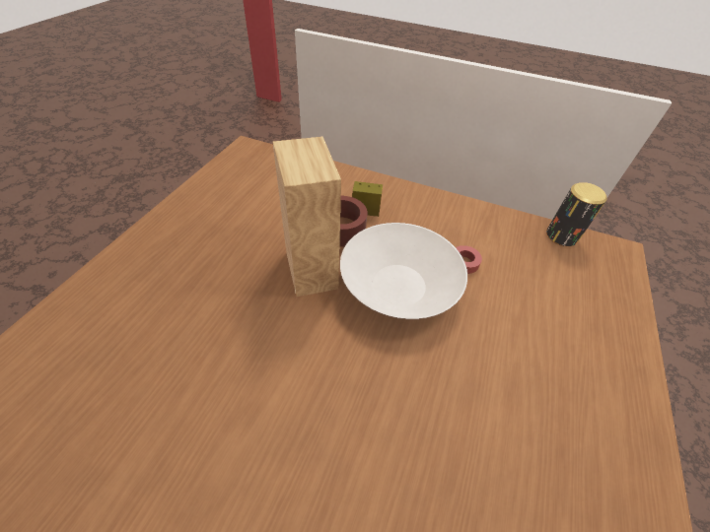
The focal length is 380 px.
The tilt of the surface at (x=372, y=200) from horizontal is 90°.
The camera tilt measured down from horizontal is 48°.
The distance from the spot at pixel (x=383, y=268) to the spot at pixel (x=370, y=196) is 16.8 centimetres.
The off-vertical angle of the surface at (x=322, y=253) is 0°.
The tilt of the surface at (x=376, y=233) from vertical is 44°.
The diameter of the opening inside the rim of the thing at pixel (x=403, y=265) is 21.8 centimetres.
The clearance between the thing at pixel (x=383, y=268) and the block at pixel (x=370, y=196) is 8.5 centimetres.
